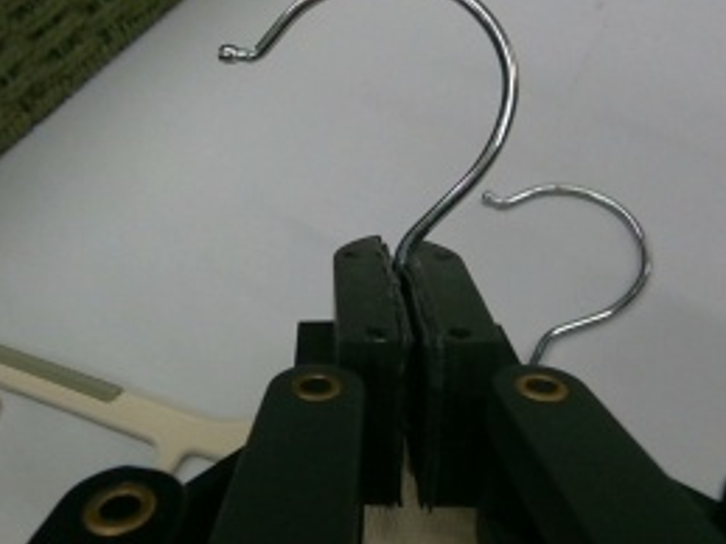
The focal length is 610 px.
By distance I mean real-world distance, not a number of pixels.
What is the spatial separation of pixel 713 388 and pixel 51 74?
263 millimetres

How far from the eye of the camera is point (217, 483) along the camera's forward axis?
67 millimetres

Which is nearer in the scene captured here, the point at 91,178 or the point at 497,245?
the point at 497,245

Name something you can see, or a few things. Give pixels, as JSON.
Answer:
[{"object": "steel hook", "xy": [508, 88]}]

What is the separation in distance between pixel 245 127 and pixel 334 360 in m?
0.168

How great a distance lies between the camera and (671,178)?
183 millimetres

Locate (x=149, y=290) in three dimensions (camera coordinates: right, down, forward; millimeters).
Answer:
(-71, 6, 201)

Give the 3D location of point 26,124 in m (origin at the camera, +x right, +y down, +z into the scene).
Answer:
(-0.143, -0.063, 0.251)

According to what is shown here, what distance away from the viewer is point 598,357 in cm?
16.1

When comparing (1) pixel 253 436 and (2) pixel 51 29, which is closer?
(1) pixel 253 436

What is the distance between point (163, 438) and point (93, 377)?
1.33 inches

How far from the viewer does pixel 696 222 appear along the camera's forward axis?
0.174 m

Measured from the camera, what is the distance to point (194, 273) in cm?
20.1

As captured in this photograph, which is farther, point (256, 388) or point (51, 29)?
point (51, 29)

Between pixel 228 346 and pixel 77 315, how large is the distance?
0.191 feet

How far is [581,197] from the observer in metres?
0.186

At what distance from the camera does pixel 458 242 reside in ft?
0.614

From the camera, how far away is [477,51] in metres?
0.225
